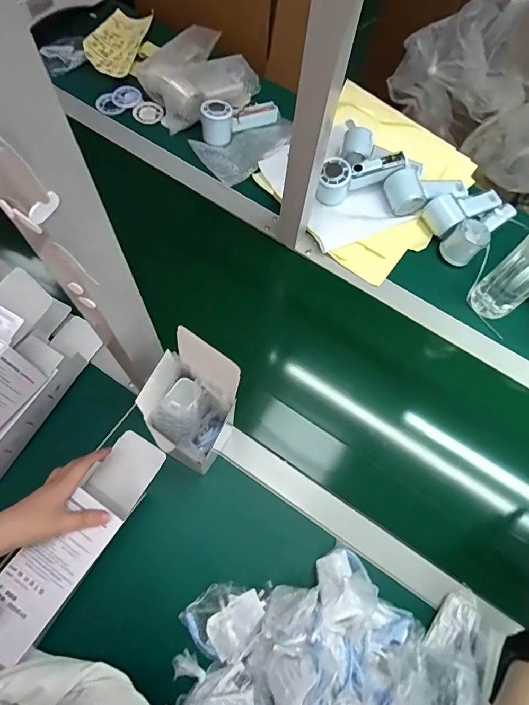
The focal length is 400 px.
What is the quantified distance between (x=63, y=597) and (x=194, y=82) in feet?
2.747

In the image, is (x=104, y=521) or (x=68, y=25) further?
(x=68, y=25)

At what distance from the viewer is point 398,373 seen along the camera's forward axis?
3.965 feet

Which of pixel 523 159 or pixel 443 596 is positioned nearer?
pixel 443 596

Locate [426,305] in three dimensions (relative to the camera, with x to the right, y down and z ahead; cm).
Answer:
(28.8, -8.3, 70.6)

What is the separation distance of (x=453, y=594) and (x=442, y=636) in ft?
0.157

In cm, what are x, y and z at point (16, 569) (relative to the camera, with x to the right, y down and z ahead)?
(-25.9, 22.6, 41.6)

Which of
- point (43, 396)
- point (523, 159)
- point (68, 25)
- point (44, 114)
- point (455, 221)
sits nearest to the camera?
point (44, 114)

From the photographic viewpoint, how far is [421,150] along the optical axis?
0.722 meters

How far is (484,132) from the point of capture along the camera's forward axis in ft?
4.384

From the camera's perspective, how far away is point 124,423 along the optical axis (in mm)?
549

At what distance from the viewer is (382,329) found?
122.2cm

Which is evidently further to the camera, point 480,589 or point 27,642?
point 480,589

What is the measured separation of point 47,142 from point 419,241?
24.74 inches

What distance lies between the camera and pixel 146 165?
54.0 centimetres

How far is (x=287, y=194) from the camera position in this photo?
1.913ft

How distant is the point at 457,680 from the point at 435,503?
310mm

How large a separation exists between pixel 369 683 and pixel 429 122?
64.06 inches

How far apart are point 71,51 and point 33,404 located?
752mm

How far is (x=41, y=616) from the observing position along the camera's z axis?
401 millimetres

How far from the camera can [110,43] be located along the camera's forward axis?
831mm

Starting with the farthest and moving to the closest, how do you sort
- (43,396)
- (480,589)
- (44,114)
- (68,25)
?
(68,25)
(480,589)
(43,396)
(44,114)

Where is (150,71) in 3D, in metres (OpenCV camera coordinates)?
(-0.210, -0.519, 0.736)
